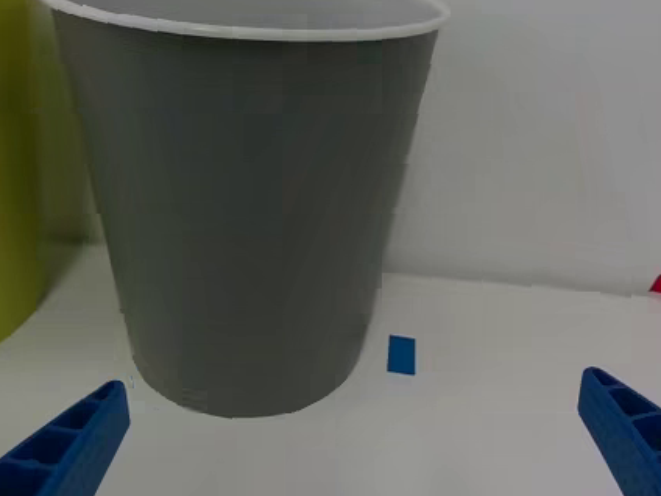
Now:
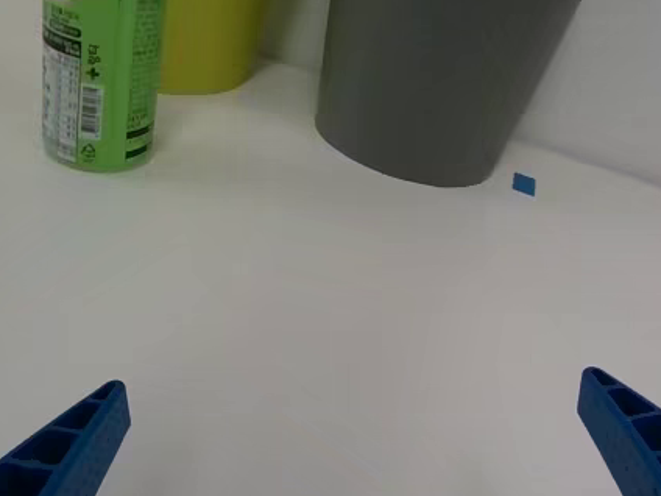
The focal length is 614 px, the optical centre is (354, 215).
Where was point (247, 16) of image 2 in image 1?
[10, 245]
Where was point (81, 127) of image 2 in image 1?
out of view
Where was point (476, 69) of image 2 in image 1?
[298, 288]
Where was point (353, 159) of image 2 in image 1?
[184, 403]
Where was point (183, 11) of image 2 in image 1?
out of view
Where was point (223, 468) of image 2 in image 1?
out of view
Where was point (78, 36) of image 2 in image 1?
out of view
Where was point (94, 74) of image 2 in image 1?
out of view
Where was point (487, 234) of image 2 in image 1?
[364, 477]
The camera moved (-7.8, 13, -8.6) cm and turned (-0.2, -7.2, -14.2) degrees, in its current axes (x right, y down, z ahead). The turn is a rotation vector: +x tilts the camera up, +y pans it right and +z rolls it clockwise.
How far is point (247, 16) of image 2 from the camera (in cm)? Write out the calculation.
Match in image 1: (10, 245)
Lens distortion: small
Without the rotation = (10, 245) rotated by (0.2, 7.2, 14.2) degrees = (108, 170)
Disparity in y = 170 - 16 = 154 px
Pixels from centre = 170 - 215 = -45 px
Depth = (focal length × move down - pixels from centre × move ahead) / disparity = (614 × 13 - (-45) × (-8.6)) / 154 = (7982 - 387) / 154 = 7595 / 154 = 49.3 cm
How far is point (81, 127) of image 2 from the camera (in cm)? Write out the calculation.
Match in image 1: out of view, so can't triangulate
Estimated depth ≈ 34.1 cm
